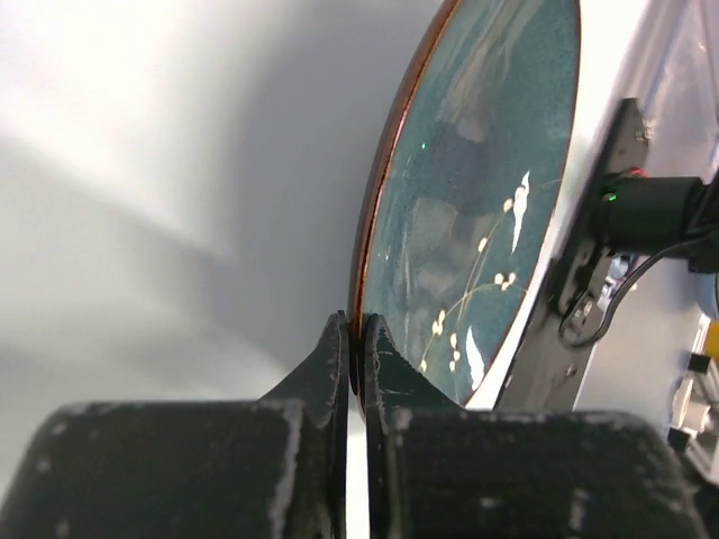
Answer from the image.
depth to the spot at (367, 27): 18.4 centimeters
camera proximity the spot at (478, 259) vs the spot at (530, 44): The spot at (530, 44)
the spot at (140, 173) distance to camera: 13.4 centimeters
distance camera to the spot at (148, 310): 14.1 centimeters
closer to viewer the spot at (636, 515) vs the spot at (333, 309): The spot at (636, 515)
